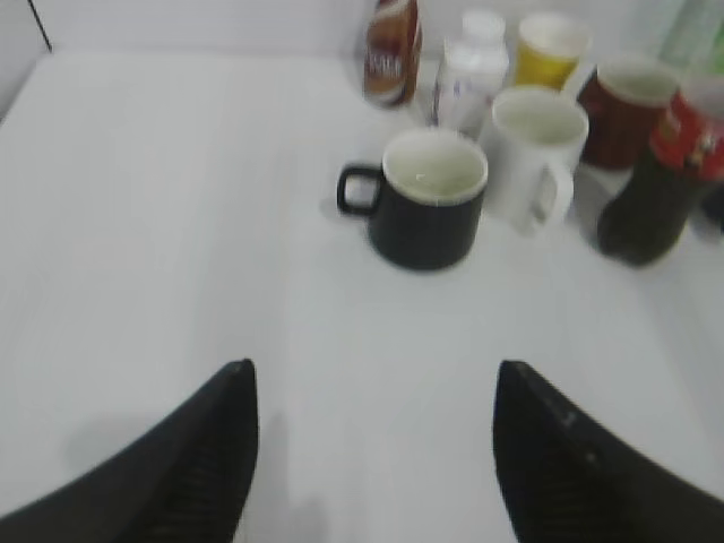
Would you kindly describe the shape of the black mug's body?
The black mug's body is roughly cylindrical, with a round opening at the top.
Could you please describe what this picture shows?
The picture shows a slightly blurry view past two dark gripper fingers of a white surface, with a group of mugs, cups and bottles gathered towards the top right.
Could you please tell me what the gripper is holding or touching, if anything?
The gripper is not holding anything; its two dark fingers are open.
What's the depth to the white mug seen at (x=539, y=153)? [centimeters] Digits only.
43.4
